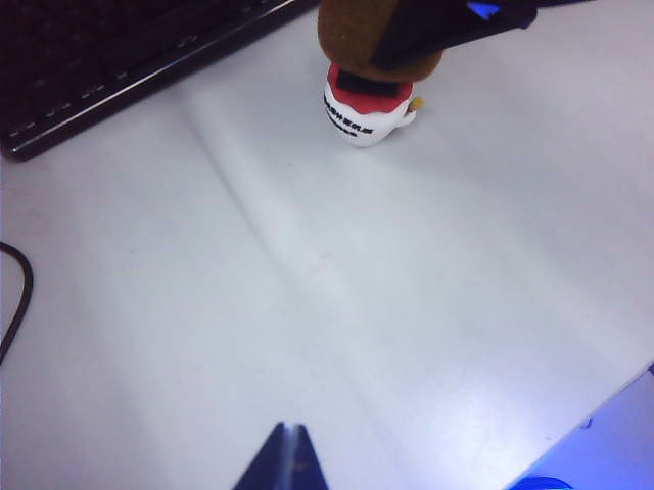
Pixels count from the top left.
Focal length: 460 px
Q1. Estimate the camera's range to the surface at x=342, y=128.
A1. 0.29 metres

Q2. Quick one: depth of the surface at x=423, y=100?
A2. 0.34 metres

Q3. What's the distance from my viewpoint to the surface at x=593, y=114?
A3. 0.34 metres

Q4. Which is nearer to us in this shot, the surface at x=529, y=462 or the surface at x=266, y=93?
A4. the surface at x=529, y=462

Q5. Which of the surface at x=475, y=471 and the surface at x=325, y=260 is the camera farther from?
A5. the surface at x=325, y=260

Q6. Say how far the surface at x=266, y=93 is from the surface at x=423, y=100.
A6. 0.11 metres

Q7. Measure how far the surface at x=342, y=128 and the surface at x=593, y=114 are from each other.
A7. 0.19 metres

